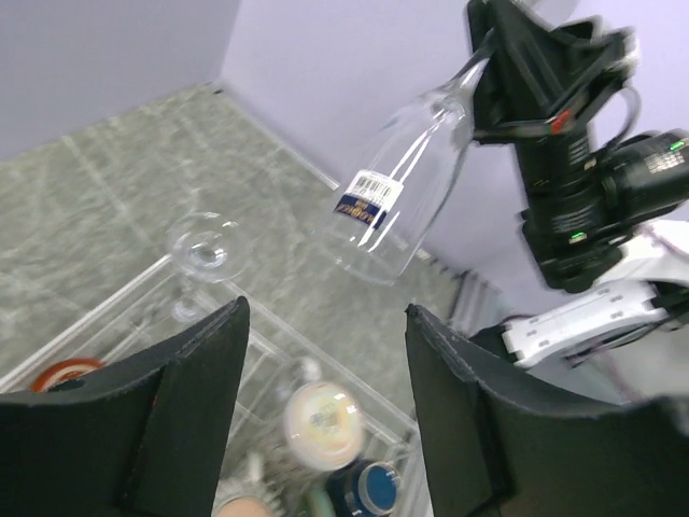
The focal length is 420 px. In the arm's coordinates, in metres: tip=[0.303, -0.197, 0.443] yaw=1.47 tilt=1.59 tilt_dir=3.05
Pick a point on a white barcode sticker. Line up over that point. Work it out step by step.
White barcode sticker: pixel (364, 203)
Where the gripper would land: (159, 513)
Error right in the image ≈ 0.016 m
Error up in the image ≈ 0.066 m
Image right, in the arm's axes = (cos(yaw), sin(yaw)) = (cos(1.47), sin(1.47)) = (0.101, 0.995)
Image up, in the arm's axes = (-sin(yaw), cos(yaw)) = (-0.995, 0.101)
Move = error right × image right + error up × image up = 0.016 × (0.101, 0.995) + 0.066 × (-0.995, 0.101) = (-0.064, 0.023) m
New position = tip + move = (0.303, -0.197) + (-0.064, 0.023) = (0.239, -0.174) m
Distance to move = √((-0.064)² + 0.023²) = 0.068 m
Already lined up (within 0.02 m)? 0.068 ≥ 0.02, so no
